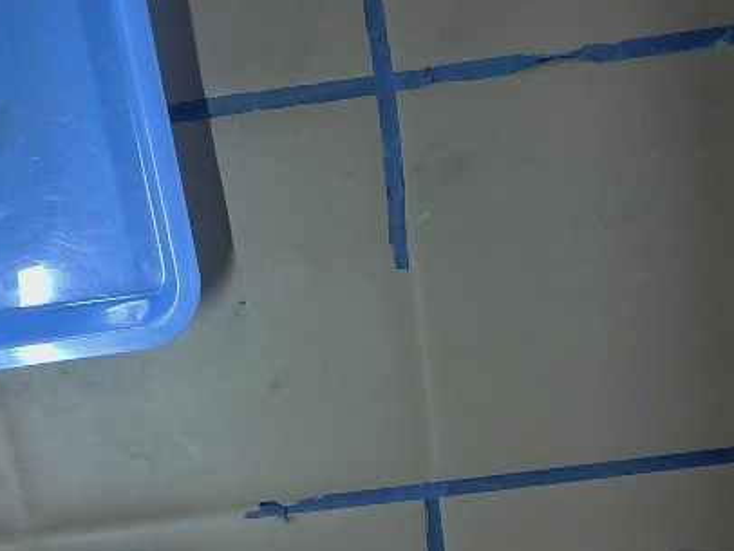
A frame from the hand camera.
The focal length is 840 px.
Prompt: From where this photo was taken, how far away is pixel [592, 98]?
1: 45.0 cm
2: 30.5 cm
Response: 1

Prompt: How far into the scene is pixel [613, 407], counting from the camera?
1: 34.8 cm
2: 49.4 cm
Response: 2

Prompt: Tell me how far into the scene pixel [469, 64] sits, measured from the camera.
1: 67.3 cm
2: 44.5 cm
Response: 2

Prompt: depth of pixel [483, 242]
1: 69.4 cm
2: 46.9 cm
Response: 2

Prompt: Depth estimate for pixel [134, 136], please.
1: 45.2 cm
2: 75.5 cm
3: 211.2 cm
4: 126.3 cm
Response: 1

